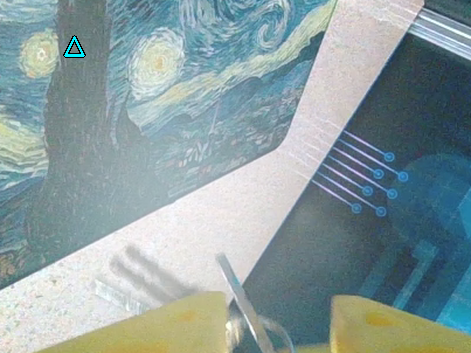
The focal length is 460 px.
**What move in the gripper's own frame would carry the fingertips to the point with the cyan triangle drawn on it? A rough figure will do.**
left by 0.07m; up by 0.04m; forward by 0.08m

